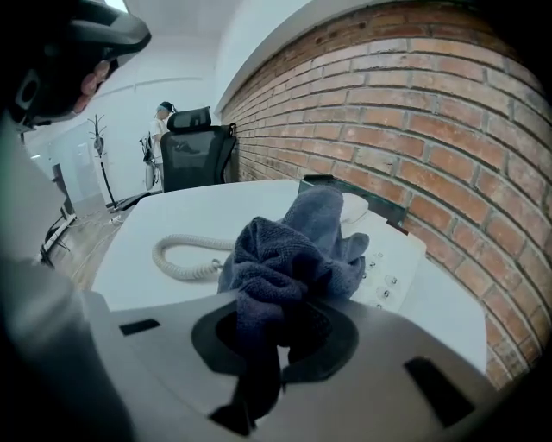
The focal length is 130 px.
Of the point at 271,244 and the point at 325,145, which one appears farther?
the point at 325,145

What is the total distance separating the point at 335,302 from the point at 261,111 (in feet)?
3.34

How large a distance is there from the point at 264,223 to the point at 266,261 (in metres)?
0.03

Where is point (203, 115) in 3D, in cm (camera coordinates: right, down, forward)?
(-51.0, -72.0, 67.5)

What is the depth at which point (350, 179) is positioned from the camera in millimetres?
359

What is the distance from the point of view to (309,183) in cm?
31.0

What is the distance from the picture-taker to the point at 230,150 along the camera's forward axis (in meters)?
1.21

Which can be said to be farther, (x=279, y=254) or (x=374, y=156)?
(x=374, y=156)

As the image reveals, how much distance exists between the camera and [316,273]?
8.8cm

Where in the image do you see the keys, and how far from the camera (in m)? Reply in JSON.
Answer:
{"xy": [392, 280], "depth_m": 0.102}

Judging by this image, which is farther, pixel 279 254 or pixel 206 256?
pixel 206 256

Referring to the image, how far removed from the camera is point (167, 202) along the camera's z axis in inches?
12.26

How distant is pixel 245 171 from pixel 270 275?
4.087ft

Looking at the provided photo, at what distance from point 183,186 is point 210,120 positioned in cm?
50.3

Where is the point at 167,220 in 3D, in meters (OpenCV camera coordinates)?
(-0.249, 0.000, 0.241)

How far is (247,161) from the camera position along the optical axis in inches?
42.32

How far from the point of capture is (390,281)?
0.10 m

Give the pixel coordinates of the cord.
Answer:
(179,271)

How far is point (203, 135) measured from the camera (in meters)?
0.72
